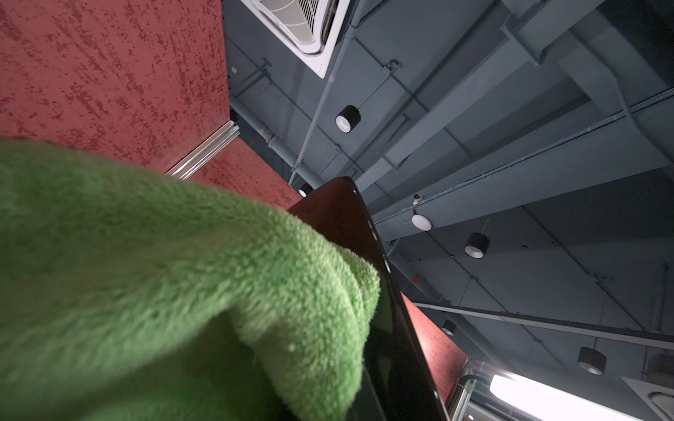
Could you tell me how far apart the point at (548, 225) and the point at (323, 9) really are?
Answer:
Roughly 2.84 m in a straight line.
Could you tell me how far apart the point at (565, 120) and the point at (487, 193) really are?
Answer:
Roughly 0.67 m in a straight line.
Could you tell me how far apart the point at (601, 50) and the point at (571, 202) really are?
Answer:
Roughly 1.54 m in a straight line.
